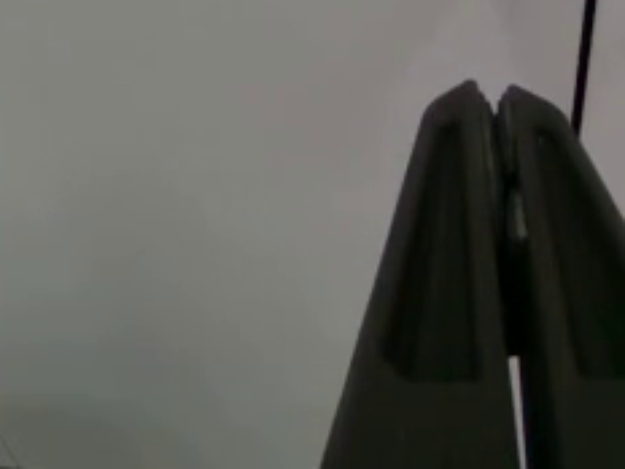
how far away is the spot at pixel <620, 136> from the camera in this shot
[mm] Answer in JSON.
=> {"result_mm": 340}
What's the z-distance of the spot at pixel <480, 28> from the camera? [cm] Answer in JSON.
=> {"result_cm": 32.5}
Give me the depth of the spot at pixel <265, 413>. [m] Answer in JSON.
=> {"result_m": 0.564}
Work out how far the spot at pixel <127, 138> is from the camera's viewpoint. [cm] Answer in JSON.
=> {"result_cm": 42.6}
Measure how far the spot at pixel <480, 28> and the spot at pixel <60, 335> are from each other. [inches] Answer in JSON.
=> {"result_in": 13.9}
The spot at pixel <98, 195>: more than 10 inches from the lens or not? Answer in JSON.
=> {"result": true}
